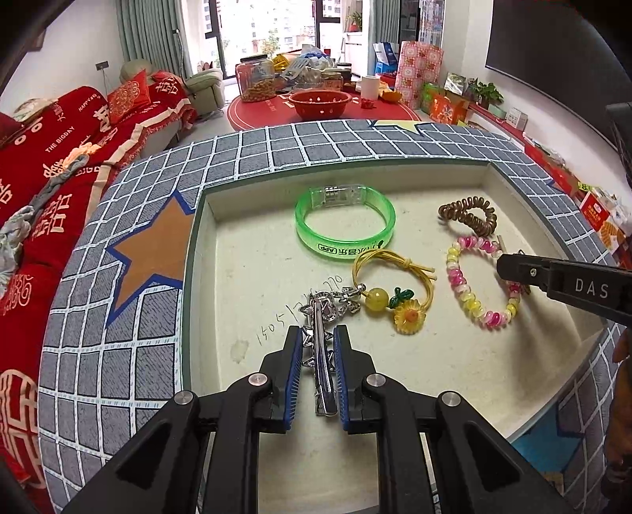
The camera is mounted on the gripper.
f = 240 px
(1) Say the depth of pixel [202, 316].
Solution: 12.6 cm.
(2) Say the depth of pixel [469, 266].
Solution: 15.8 cm.
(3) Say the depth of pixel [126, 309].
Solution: 14.6 cm.
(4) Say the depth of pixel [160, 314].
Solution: 14.5 cm.
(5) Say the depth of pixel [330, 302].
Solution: 13.8 cm.
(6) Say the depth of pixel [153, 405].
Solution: 10.7 cm.
